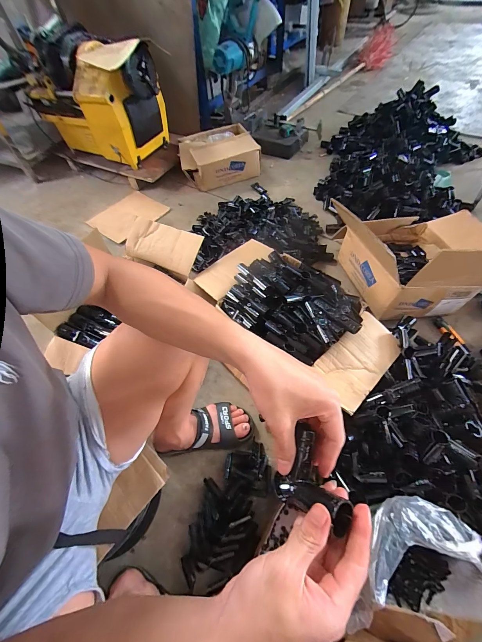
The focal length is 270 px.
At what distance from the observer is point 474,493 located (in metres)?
0.564

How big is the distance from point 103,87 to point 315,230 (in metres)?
1.071

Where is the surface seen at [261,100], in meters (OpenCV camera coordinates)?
(0.155, -1.697, 2.100)

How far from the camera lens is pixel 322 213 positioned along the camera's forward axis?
1.203 metres

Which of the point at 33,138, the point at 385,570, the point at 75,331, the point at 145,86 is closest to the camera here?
the point at 385,570

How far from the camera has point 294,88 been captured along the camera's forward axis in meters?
2.044

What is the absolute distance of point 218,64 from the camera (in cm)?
136.9

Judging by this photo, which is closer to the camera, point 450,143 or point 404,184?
point 404,184

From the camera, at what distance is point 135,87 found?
45.58 inches

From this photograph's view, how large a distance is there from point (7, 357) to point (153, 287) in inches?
6.01

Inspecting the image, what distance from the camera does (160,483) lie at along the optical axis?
56.3 centimetres

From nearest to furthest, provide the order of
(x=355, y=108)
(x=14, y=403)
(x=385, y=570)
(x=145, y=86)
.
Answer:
(x=14, y=403), (x=385, y=570), (x=145, y=86), (x=355, y=108)

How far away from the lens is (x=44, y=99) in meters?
1.290

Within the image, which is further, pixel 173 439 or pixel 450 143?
pixel 450 143

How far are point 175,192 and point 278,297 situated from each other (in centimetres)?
97.2

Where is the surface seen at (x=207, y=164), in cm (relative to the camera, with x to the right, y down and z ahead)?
(-15.1, -71.4, 124.3)

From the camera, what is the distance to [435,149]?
1.295m

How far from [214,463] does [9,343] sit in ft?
1.835

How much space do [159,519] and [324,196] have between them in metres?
1.273

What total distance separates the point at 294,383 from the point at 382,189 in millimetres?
1089

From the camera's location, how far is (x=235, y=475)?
2.099ft

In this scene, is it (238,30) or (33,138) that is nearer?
(238,30)

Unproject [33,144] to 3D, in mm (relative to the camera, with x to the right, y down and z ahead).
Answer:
(-1158, -986, 1519)
